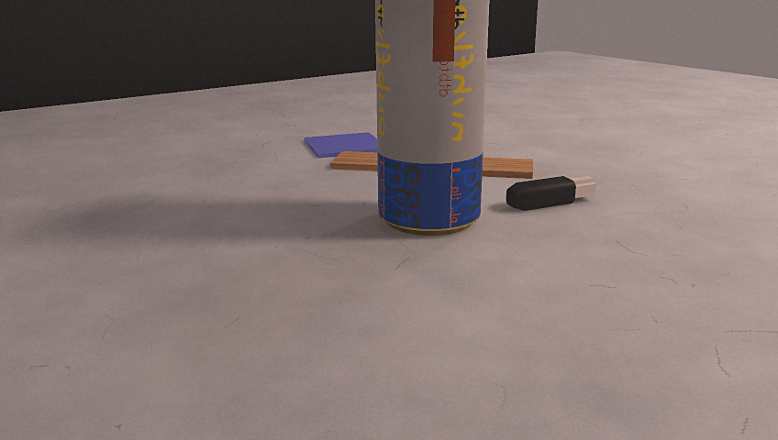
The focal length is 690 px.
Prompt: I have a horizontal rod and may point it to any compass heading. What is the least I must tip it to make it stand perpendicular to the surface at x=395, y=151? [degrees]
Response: 0°

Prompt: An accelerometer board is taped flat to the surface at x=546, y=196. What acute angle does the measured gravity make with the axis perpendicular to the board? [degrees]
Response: 89°

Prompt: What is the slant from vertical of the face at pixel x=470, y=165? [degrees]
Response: 0°

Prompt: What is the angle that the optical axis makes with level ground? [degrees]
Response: 21°

